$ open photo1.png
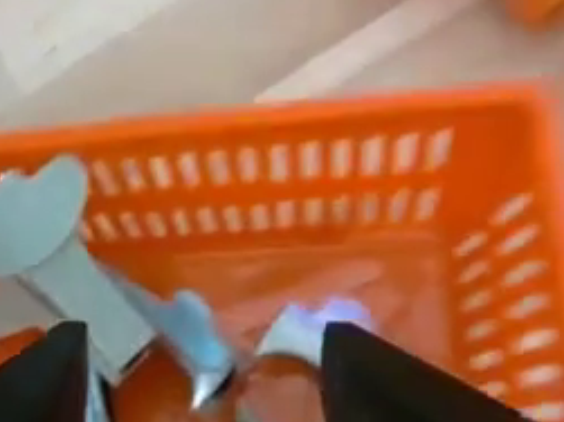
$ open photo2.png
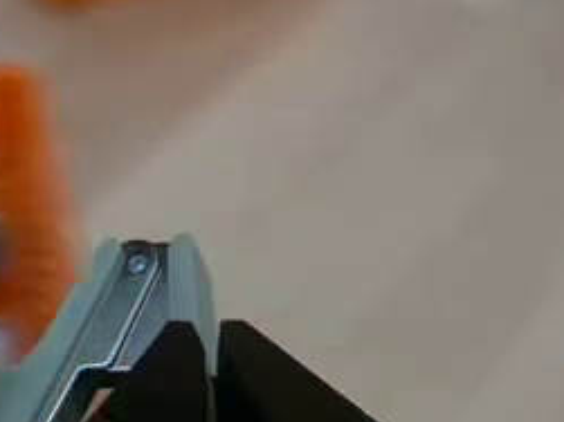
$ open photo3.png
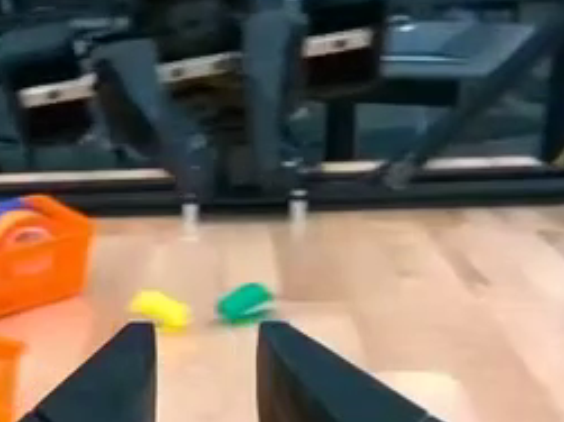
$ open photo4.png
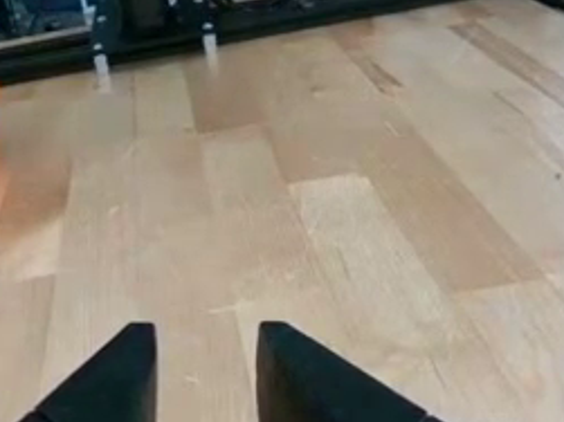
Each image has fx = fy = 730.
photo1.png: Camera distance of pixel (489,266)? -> 0.18 m
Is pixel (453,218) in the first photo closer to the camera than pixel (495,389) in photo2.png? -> yes
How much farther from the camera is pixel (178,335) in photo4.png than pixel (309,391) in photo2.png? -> 0.26 m
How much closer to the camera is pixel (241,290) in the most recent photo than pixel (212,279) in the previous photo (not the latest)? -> 0.23 m
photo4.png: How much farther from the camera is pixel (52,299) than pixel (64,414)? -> 0.30 m
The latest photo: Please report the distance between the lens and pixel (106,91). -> 0.65 m
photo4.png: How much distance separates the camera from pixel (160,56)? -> 0.71 m
